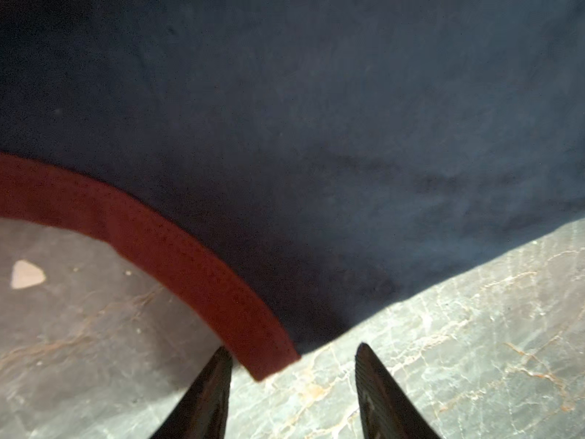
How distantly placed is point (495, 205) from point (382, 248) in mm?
63

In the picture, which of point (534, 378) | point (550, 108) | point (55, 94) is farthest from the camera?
point (534, 378)

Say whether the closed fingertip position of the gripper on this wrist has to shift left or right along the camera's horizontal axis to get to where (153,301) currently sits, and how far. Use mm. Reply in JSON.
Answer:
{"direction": "left", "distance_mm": 50}

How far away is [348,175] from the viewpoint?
0.093 meters

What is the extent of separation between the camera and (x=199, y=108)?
0.077 metres

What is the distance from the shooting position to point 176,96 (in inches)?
2.96

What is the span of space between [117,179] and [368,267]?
9.6 cm

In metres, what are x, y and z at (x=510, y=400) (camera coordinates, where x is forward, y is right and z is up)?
(0.160, 0.143, -0.110)

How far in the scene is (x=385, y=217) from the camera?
0.100 m

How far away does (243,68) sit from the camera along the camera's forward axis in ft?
0.255

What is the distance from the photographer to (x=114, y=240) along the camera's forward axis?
7.9 centimetres

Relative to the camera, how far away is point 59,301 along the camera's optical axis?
8.1 centimetres

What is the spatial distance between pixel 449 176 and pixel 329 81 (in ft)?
0.208

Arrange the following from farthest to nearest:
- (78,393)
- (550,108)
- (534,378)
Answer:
(534,378), (550,108), (78,393)

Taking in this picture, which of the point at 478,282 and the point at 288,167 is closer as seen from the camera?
the point at 288,167

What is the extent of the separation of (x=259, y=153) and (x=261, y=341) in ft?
0.219

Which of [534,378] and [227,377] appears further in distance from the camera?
[534,378]

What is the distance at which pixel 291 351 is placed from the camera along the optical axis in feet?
0.335

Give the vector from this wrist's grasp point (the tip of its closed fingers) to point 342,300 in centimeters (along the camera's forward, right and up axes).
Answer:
(1.0, 2.1, 1.7)

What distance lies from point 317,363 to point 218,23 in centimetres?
12.8

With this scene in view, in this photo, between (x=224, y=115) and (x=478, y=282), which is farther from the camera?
(x=478, y=282)

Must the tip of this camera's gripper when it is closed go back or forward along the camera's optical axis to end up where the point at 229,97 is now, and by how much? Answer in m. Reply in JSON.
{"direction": "back", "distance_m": 0.017}

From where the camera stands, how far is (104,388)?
9.0 centimetres

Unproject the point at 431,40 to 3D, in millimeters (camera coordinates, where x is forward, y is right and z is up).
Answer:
(91, 52, 63)

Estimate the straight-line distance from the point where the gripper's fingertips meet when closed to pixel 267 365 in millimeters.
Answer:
13

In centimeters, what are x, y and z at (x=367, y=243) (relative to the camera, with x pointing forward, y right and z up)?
(10.2, 3.1, -0.9)

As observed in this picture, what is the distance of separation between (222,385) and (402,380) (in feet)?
0.325
